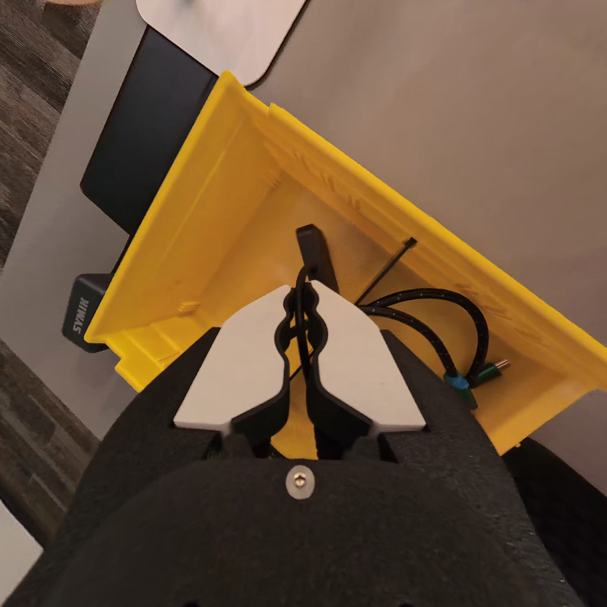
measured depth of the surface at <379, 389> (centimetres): 7.3
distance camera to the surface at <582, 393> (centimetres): 16.5
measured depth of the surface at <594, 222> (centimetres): 19.1
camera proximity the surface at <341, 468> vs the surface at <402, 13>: surface at <341, 468>
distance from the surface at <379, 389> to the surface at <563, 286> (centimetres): 22.7
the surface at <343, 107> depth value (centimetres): 22.4
